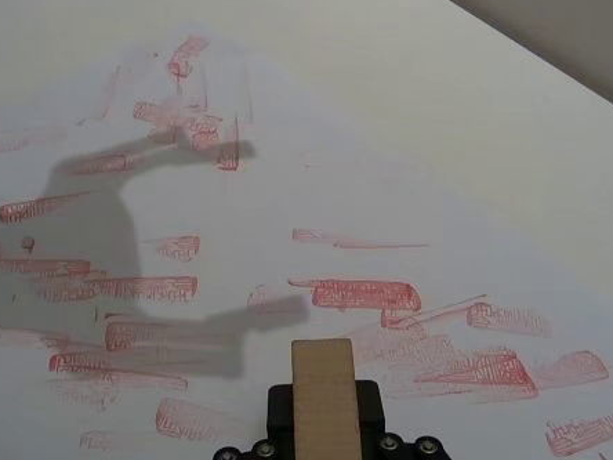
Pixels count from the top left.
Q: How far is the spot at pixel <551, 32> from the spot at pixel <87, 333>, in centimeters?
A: It's about 30.3 centimeters.
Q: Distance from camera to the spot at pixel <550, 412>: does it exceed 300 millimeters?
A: no
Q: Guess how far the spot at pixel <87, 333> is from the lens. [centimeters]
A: 19.5 centimeters or so.
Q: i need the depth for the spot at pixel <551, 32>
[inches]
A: Approximately 12.8 inches.
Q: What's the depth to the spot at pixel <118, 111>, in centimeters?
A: The spot at pixel <118, 111> sits about 25.8 centimeters away.
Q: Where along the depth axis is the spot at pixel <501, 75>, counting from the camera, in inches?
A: About 11.9 inches from the camera.
